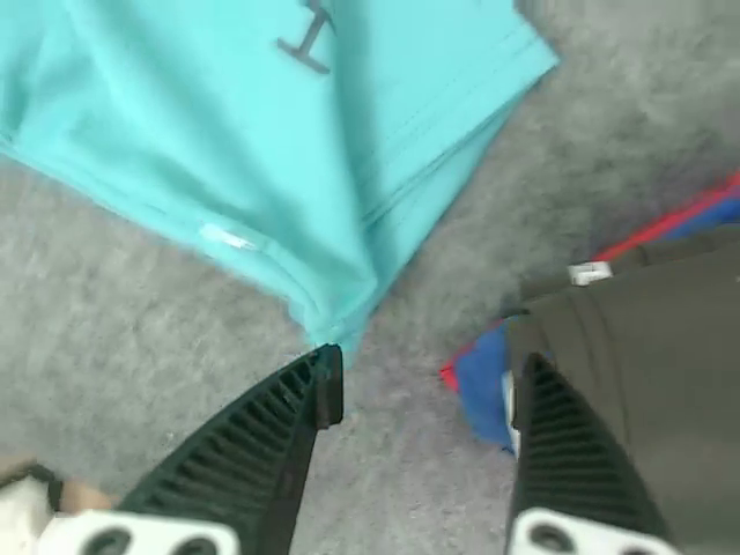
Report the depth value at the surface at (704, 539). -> 18.2 centimetres
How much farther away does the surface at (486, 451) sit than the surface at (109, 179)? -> 6.2 centimetres
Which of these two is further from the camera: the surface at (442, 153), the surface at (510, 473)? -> the surface at (510, 473)
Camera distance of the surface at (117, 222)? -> 19.8 centimetres
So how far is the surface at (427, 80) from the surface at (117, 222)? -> 12.7 centimetres
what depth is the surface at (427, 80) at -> 18.4 centimetres
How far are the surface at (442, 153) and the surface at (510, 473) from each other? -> 15.9 centimetres
